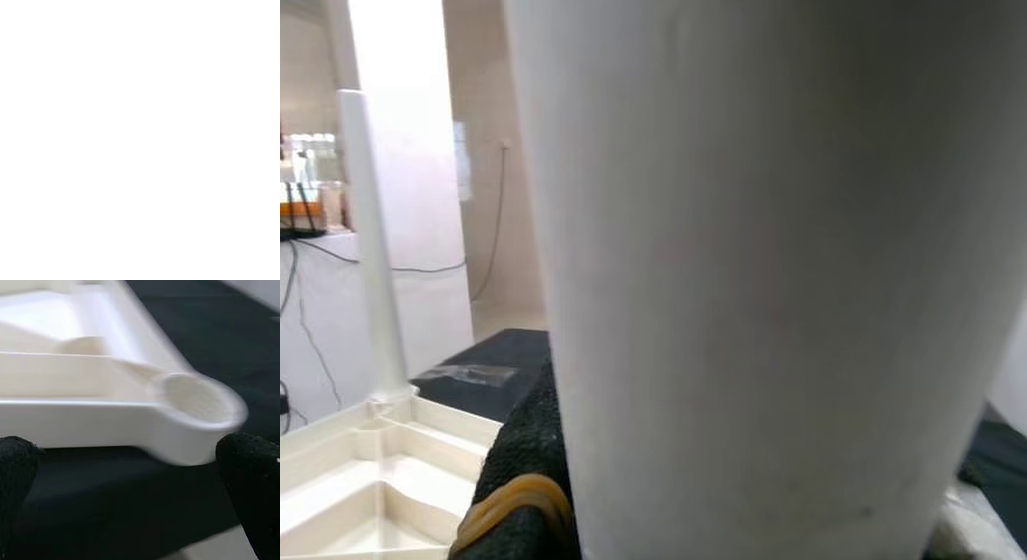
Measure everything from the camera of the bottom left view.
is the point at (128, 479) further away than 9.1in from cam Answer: no
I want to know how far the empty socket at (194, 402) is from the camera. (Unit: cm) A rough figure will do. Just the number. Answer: 21
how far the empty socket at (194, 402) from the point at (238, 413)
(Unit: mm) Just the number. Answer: 28
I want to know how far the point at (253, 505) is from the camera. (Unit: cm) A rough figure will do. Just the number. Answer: 8
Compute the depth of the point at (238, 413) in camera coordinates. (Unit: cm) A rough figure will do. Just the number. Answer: 20
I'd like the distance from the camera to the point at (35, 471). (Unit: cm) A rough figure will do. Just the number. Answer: 10
